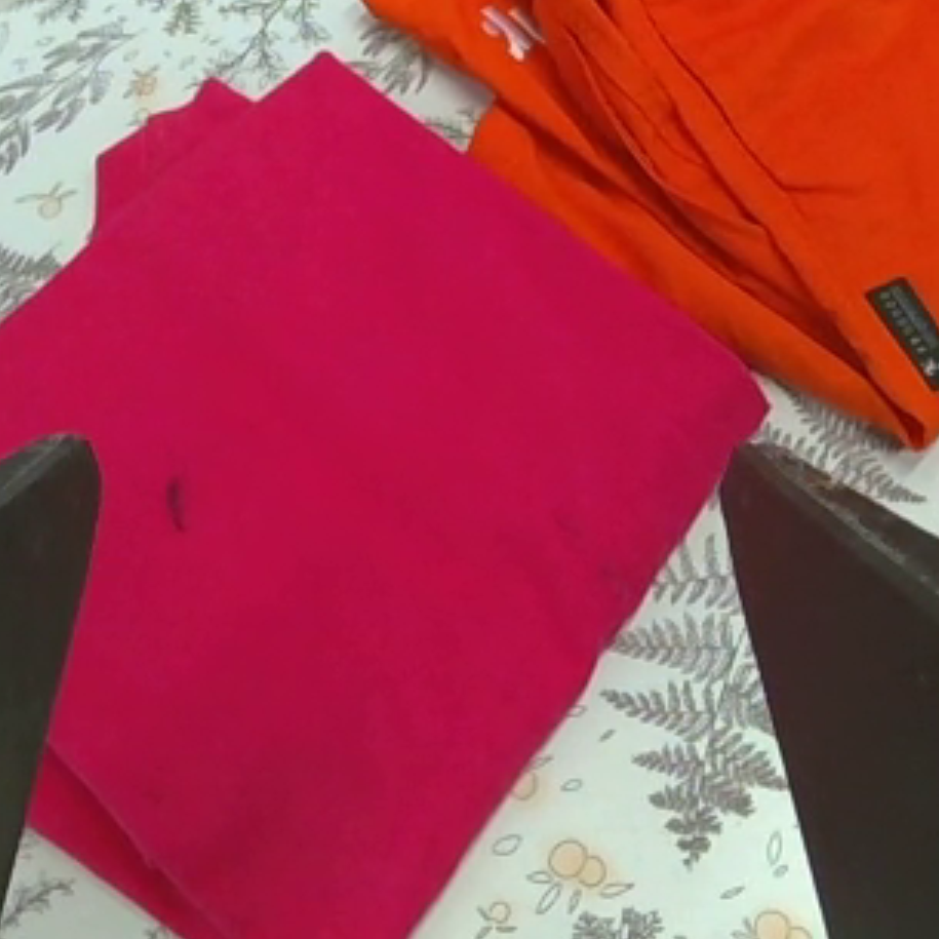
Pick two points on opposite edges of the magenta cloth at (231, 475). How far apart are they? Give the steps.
Actual span ≈ 21.9 cm
Endpoints: (15, 311), (555, 720)
Apparent span = √((555 − 15)² + (720 − 311)²) = 677 px
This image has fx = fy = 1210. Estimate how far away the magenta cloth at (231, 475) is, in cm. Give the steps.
Depth = focal length × actual span / apparent span = 1210 × 21.9 / 677 = 39.1 cm
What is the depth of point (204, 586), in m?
0.363
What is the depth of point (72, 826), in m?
0.347
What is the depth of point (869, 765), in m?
0.103
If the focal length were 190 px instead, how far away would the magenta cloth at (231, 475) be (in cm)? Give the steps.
Depth = focal length × actual span / apparent span = 190 × 21.9 / 677 = 6.1 cm
